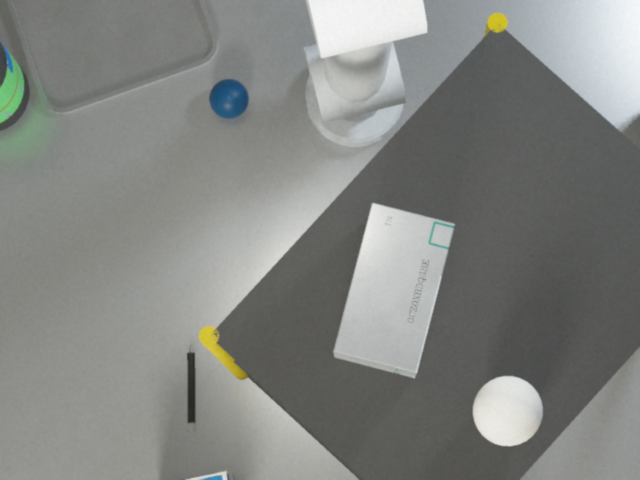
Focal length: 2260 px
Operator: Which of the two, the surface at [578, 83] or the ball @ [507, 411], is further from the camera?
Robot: The surface at [578, 83]
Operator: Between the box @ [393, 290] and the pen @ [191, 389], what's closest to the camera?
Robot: The box
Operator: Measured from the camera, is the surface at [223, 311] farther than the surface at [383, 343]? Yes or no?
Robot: Yes
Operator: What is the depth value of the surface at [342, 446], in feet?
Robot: Approx. 6.2 feet
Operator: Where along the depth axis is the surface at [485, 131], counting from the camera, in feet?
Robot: Approx. 6.2 feet
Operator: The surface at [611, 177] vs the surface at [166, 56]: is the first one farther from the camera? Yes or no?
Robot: No
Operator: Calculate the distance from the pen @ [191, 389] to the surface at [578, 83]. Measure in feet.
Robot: Approx. 1.7 feet
